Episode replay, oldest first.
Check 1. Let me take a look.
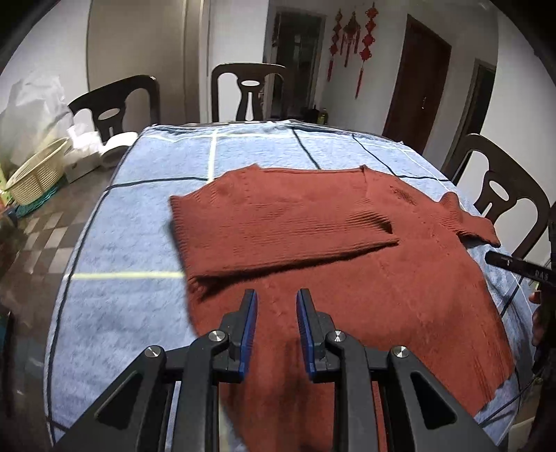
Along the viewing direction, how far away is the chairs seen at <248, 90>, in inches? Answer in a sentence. By my estimate, the chairs seen at <248, 90> are 34 inches from the camera.
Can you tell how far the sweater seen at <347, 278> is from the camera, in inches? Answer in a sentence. The range from the camera to the sweater seen at <347, 278> is 7 inches.
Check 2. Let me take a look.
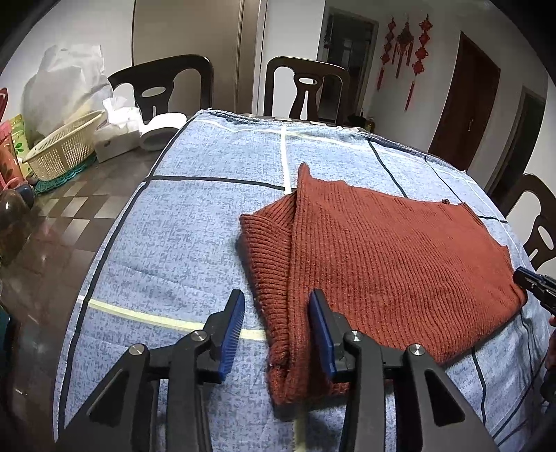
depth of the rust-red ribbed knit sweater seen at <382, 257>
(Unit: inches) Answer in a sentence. The camera depth at the rust-red ribbed knit sweater seen at <382, 257> is 6 inches.
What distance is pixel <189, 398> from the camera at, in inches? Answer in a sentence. Pixel <189, 398> is at a depth of 2 inches.
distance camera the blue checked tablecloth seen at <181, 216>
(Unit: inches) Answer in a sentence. The image puts the blue checked tablecloth seen at <181, 216> at a depth of 7 inches.
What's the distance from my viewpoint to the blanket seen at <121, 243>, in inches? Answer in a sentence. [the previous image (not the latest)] The camera sees the blanket seen at <121, 243> at a depth of 7 inches.
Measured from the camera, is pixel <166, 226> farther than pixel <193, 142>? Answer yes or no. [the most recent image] no
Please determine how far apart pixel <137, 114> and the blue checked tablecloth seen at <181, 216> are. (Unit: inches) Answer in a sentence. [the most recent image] The direct distance between pixel <137, 114> and the blue checked tablecloth seen at <181, 216> works out to 14 inches.
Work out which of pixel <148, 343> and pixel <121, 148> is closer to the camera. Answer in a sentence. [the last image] Of pixel <148, 343> and pixel <121, 148>, the lower depth value goes to pixel <148, 343>.
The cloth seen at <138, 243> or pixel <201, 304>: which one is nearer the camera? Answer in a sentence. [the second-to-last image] The nearer to the camera, of the cloth seen at <138, 243> and pixel <201, 304>, is pixel <201, 304>.
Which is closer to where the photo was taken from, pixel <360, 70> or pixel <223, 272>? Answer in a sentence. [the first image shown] The nearer to the camera, of pixel <360, 70> and pixel <223, 272>, is pixel <223, 272>.
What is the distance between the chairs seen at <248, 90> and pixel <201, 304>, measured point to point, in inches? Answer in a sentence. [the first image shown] The actual distance between the chairs seen at <248, 90> and pixel <201, 304> is close to 42 inches.
